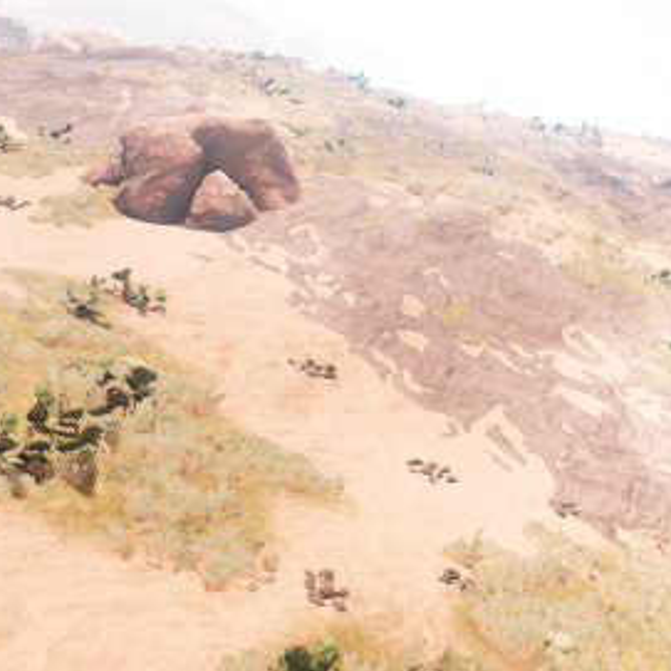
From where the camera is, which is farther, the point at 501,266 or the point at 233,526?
the point at 501,266

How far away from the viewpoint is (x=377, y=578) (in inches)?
302

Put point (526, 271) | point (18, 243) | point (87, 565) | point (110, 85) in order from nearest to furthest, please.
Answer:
point (87, 565) < point (18, 243) < point (526, 271) < point (110, 85)

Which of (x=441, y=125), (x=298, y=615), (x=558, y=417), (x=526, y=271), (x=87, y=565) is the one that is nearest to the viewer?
(x=87, y=565)

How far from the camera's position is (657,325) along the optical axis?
47.8 ft

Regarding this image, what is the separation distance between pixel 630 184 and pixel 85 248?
62.9ft

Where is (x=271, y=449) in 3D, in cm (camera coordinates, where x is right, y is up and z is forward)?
(-62, -117, 935)

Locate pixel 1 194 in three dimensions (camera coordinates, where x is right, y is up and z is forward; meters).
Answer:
(-6.00, 2.75, 15.75)

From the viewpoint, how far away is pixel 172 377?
1015cm

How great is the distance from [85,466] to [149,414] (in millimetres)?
1034

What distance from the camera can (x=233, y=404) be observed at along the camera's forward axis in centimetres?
1037

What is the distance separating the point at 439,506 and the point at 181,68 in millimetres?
23410

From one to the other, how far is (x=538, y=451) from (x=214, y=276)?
6.53m

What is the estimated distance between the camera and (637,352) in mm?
13710

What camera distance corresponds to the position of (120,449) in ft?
26.5

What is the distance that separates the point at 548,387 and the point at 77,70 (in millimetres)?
19480

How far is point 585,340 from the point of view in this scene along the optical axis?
45.7 ft

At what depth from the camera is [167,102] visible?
2268 centimetres

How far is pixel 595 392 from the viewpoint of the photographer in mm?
12515

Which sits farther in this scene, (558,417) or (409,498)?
(558,417)

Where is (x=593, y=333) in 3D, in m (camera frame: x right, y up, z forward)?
(4.74, 0.05, 14.16)

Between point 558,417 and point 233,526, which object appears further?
point 558,417

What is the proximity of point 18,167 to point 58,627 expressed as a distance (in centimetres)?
1396
